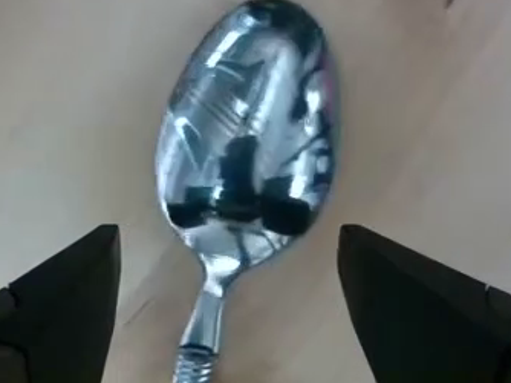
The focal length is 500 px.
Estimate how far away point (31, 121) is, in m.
0.12
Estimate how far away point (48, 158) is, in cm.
12.5
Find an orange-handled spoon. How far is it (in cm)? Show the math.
Location: (248, 111)
Endpoints: (162, 211), (313, 220)
Size in pixels = √((313 - 162)² + (220 - 211)²) = 151 px
Actual size ≈ 3.3 cm
Depth = focal length · actual size / size in pixels = 500 · 3.3 / 151 = 10.9 cm
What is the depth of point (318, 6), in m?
0.11
